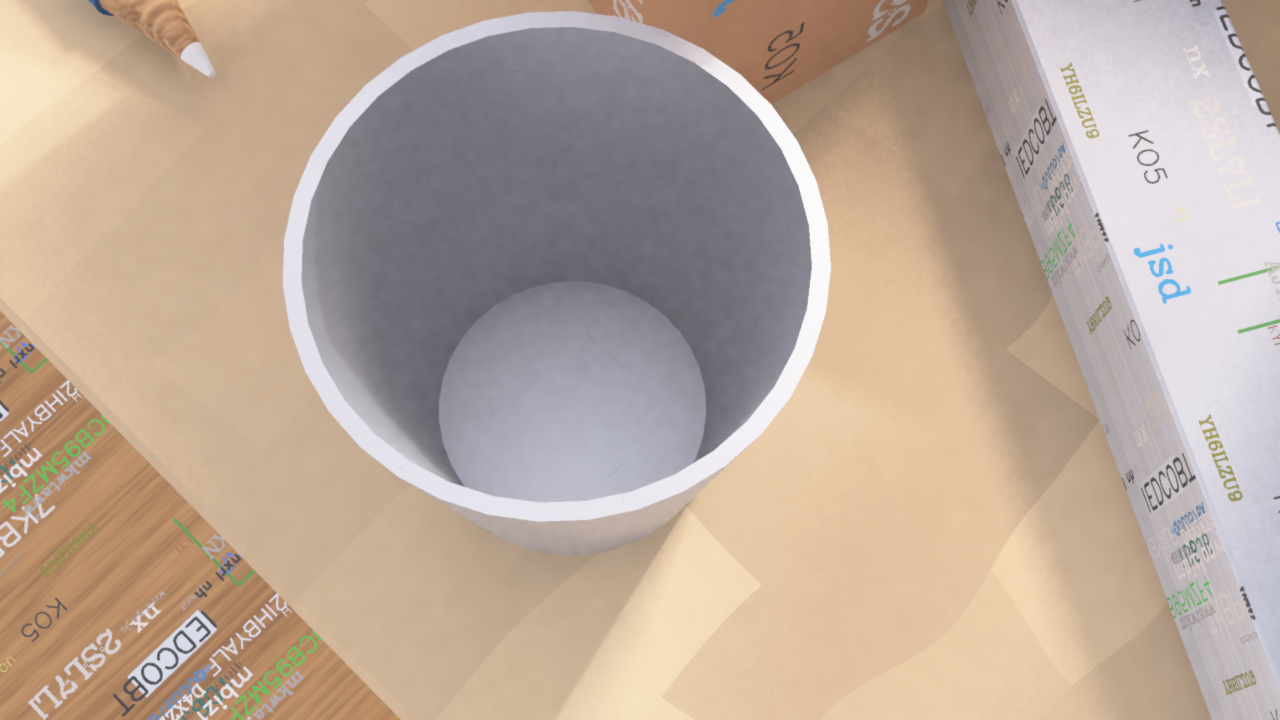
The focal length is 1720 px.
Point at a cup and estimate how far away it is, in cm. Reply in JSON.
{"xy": [557, 274], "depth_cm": 36.8}
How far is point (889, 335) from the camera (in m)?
0.37
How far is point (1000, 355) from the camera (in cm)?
37.1
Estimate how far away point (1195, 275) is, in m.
0.33
